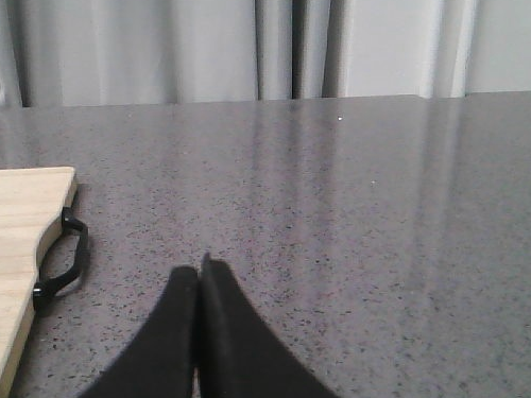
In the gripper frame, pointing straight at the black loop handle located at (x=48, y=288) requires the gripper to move down.
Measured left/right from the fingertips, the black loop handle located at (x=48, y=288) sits 0.085 m left.
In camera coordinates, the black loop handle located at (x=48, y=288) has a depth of 0.289 m.
